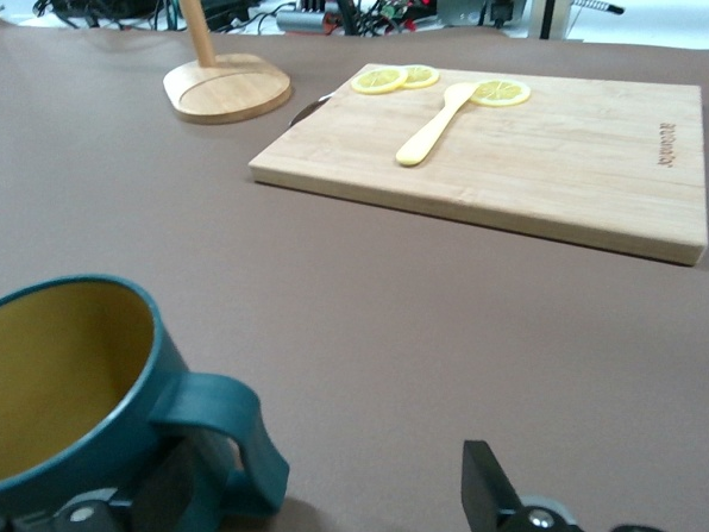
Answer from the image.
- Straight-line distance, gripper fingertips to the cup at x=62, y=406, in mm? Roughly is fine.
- 111 mm
